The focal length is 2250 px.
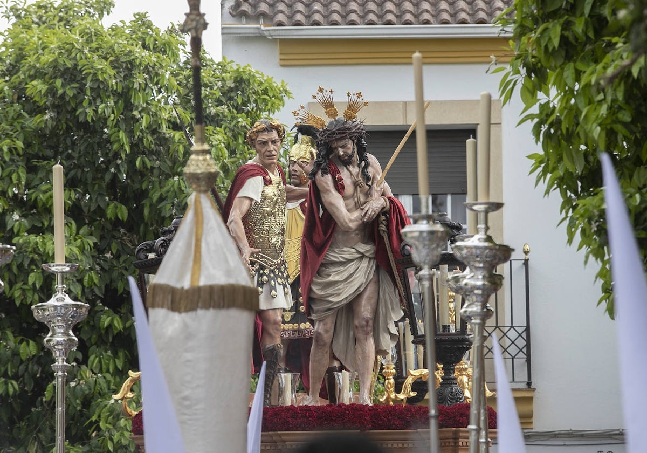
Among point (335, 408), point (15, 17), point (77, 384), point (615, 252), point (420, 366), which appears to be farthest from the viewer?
point (15, 17)

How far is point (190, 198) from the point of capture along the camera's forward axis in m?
6.69

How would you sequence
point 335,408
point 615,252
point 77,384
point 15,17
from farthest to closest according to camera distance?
point 15,17 → point 77,384 → point 335,408 → point 615,252

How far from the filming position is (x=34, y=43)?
858 inches

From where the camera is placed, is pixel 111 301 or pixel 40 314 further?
pixel 111 301

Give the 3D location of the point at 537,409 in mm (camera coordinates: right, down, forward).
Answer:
(2373, 2032, 24955)

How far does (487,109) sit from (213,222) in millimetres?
1347

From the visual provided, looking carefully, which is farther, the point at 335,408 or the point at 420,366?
the point at 420,366

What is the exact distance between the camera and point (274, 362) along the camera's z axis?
1521 cm

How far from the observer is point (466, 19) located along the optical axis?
82.3 feet

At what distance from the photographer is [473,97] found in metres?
25.7

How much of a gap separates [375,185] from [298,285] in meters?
2.34

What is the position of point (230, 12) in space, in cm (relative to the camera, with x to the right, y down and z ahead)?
(-105, -242, 2545)

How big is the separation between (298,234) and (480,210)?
10874mm

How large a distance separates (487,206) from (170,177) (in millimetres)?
14685

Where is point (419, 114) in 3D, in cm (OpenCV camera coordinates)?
(28, -33, 665)

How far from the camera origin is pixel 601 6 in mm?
11126

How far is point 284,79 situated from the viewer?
2566 centimetres

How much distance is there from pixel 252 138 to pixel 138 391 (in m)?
4.68

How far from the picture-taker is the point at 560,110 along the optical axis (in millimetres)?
11364

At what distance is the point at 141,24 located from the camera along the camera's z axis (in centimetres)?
2261

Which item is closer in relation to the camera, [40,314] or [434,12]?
[40,314]

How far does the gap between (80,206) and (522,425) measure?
5.67 meters
